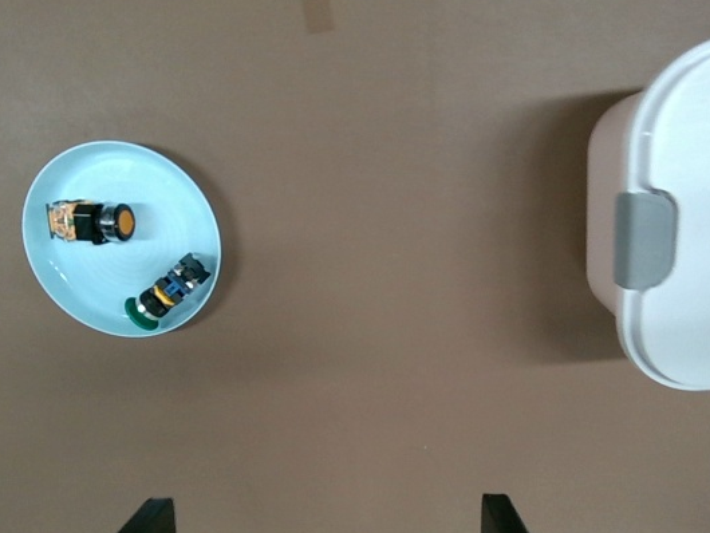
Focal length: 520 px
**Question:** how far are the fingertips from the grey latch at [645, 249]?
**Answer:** about 28.2 cm

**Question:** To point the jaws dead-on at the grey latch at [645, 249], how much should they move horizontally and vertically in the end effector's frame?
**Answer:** 19.5 cm to the right / 8.6 cm up

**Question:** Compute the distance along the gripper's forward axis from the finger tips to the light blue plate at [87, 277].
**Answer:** about 35.0 cm

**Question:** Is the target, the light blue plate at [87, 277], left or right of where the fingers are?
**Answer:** left

